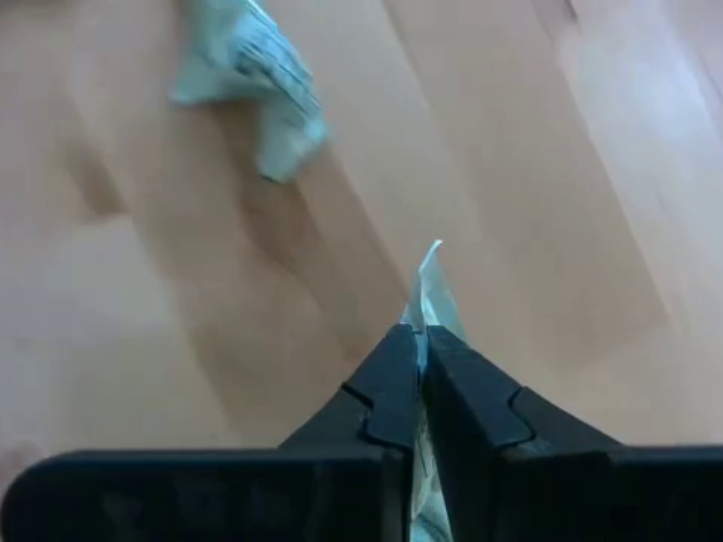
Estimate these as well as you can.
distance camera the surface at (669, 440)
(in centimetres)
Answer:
about 14.8 cm
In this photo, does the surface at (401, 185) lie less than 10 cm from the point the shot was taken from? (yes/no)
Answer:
no
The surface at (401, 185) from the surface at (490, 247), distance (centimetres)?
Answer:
about 3.2 cm
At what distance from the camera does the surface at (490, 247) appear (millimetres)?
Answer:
about 143 mm
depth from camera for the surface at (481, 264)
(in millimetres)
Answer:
about 143 mm
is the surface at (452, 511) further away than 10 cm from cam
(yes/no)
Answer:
no
